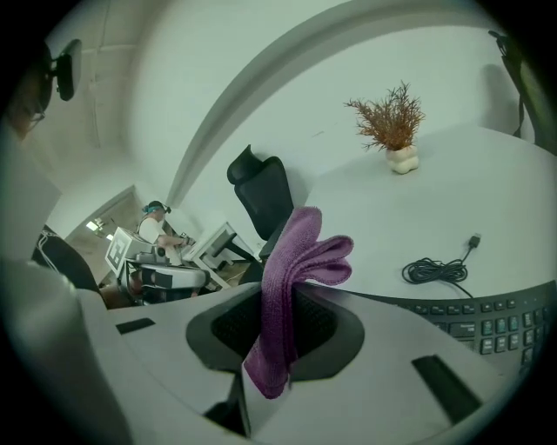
From where this photo was taken, how far away is the purple cloth near (x=287, y=296)? (Unit: inches) Just the number.

3.6

At what distance from the camera does the surface at (x=199, y=176) appear? (Unit: inches) Just the number.

48.1

which one closer to camera, the surface at (x=199, y=303) or the surface at (x=171, y=180)?

surface at (x=199, y=303)

